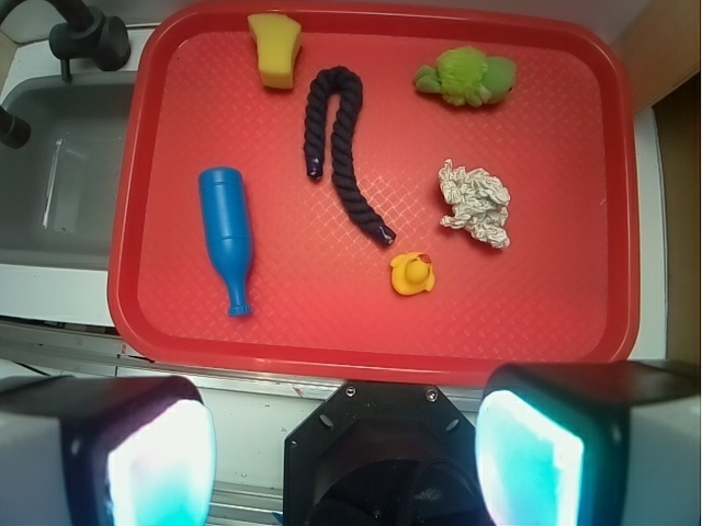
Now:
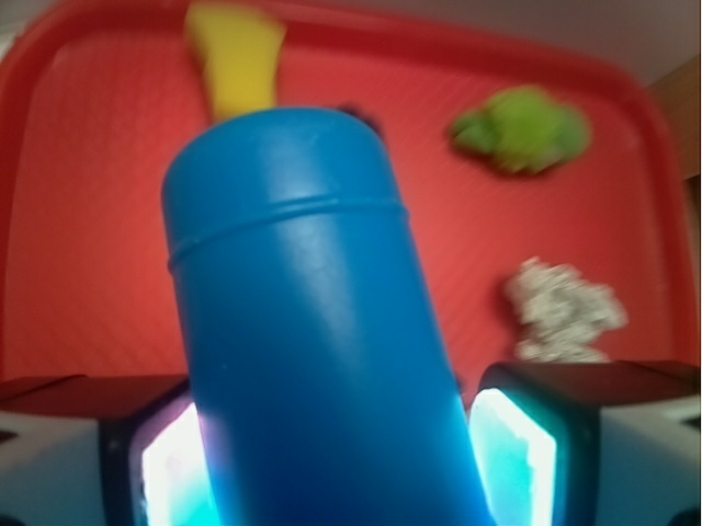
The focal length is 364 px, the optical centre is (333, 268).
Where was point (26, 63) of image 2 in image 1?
[163, 50]
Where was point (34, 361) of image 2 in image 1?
[166, 207]
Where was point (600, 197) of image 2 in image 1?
[542, 126]
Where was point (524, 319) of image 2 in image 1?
[447, 202]
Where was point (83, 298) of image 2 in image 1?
[192, 177]
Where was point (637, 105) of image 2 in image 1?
[594, 52]
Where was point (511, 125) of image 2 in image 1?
[448, 72]
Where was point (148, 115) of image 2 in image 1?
[228, 79]
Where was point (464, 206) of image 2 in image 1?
[420, 130]
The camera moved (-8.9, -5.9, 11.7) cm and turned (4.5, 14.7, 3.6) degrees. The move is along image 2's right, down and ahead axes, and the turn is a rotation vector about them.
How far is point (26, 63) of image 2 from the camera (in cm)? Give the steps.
Same point in image 1: (163, 50)
Lens distortion: too large to triangulate
Estimated depth ~ 16.0 cm
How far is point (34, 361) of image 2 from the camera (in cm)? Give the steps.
Same point in image 1: (166, 207)
Lens distortion: too large to triangulate
Estimated depth ~ 15.0 cm
